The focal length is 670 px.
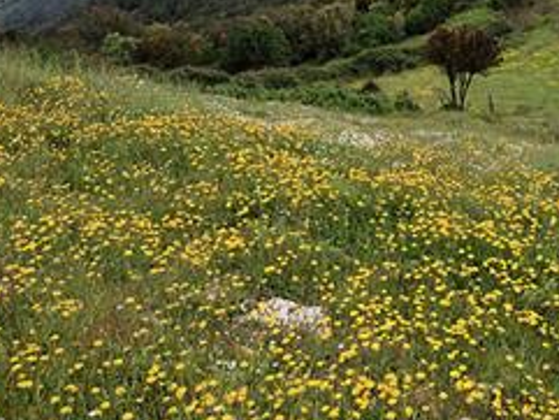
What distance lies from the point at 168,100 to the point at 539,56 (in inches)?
1265

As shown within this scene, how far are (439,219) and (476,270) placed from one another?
155 cm

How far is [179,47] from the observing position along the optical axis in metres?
68.1

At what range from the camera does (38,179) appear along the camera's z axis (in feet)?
38.1

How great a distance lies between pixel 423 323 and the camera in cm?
656

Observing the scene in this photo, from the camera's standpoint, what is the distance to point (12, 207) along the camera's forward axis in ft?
34.2

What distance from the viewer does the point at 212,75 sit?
5591 centimetres

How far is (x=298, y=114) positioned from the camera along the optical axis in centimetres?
2468

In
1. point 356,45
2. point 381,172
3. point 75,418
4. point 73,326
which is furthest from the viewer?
point 356,45

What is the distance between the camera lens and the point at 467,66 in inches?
1384

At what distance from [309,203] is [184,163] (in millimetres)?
2926

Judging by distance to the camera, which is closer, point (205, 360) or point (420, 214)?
point (205, 360)

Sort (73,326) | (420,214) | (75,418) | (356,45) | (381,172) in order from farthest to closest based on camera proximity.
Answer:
1. (356,45)
2. (381,172)
3. (420,214)
4. (73,326)
5. (75,418)

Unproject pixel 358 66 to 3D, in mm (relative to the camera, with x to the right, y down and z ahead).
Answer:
(6403, -11506, 52895)

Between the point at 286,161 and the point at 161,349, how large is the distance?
18.7 feet

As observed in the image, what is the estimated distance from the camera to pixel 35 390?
6.12 meters

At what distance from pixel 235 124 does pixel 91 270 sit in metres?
7.38

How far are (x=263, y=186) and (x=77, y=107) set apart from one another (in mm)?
6596

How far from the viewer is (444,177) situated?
38.0ft

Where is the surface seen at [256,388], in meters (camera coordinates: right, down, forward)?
(-0.13, 1.42, 5.76)

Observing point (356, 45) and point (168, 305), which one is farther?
point (356, 45)

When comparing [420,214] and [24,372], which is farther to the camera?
[420,214]

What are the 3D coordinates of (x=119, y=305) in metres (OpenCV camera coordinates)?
(-1.49, 0.91, 7.38)
